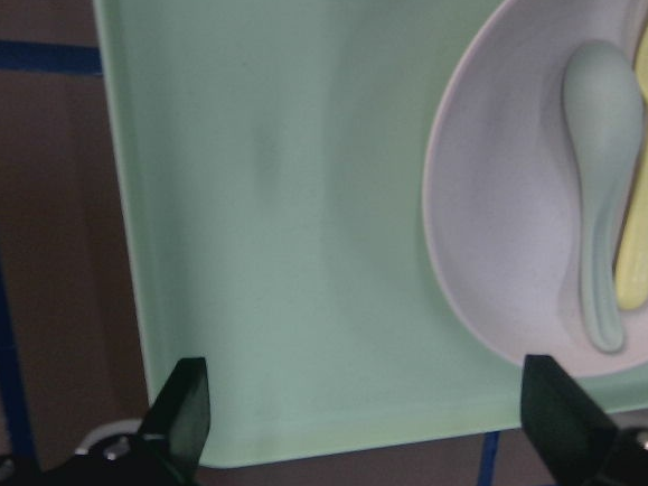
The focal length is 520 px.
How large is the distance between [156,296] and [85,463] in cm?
12.7

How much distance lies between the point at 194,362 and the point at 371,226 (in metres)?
0.115

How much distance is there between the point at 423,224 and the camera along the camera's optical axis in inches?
8.90

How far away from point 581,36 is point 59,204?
0.744 feet

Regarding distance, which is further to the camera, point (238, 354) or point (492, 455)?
point (492, 455)

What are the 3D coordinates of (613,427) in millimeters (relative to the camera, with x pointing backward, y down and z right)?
(-108, 38, 60)

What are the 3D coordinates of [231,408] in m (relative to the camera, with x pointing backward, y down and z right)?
(-0.243, 0.077, -0.043)

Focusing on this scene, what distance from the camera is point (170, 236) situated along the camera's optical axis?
8.39 inches

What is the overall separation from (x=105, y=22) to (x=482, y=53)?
140mm

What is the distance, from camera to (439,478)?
0.292m

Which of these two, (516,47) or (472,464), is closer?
(516,47)

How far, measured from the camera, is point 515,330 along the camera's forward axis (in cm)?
26.1

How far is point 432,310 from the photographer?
0.838ft

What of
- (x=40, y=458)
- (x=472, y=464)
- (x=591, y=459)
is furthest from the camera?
(x=472, y=464)

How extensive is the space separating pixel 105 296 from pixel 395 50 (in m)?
0.155

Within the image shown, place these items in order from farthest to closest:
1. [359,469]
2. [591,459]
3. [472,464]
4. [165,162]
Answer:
[472,464]
[359,469]
[165,162]
[591,459]

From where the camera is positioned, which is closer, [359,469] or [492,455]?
[359,469]

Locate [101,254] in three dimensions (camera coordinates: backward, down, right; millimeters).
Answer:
(-210, 5, -89)

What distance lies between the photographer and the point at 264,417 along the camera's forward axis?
249mm

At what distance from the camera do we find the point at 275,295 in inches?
9.13

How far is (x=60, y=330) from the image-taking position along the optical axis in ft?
0.702

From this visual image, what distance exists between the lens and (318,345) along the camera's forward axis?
0.804ft

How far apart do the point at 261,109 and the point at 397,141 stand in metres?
0.059
